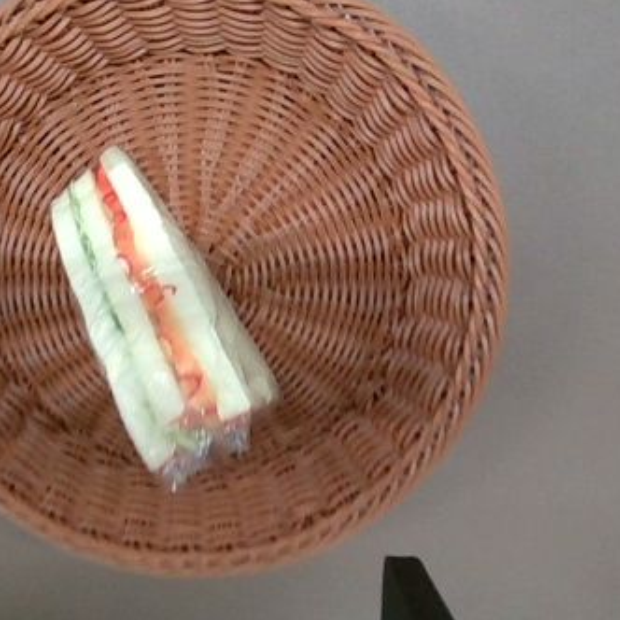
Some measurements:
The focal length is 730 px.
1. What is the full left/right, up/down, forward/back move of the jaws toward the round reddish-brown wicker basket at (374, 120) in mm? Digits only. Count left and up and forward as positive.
[-81, 121, 196]
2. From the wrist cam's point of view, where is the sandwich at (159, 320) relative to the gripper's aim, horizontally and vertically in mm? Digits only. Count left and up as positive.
[15, 37]
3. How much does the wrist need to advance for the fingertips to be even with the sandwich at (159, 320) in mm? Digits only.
133
